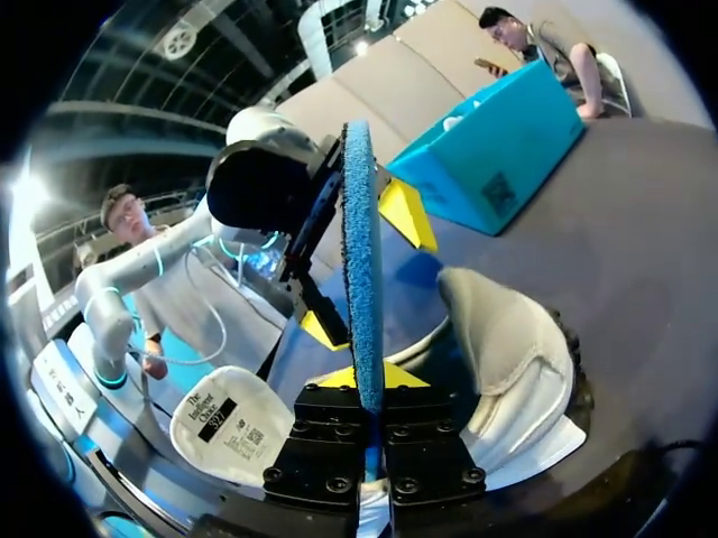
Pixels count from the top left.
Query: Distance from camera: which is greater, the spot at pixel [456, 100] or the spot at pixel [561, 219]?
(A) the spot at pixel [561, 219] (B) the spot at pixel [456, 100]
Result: (B) the spot at pixel [456, 100]
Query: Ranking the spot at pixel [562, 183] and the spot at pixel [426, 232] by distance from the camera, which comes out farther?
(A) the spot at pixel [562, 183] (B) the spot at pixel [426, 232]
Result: (A) the spot at pixel [562, 183]
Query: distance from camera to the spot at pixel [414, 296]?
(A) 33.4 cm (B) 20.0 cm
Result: (A) 33.4 cm
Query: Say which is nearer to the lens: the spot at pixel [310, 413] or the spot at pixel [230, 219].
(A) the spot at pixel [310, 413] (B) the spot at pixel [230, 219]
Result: (A) the spot at pixel [310, 413]
